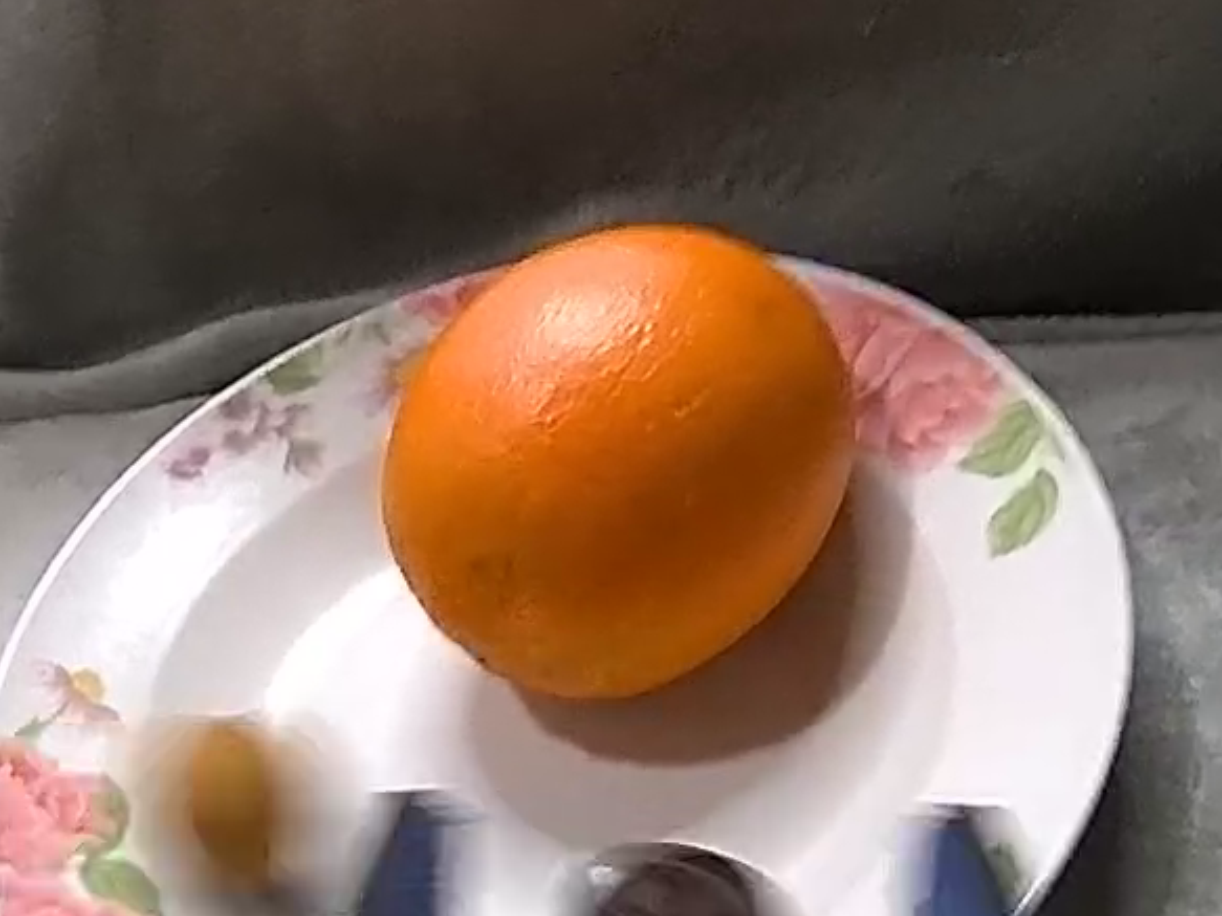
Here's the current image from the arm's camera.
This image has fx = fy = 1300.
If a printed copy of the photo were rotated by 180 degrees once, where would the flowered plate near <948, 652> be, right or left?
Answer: left
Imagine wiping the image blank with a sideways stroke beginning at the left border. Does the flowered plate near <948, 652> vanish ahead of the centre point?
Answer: no
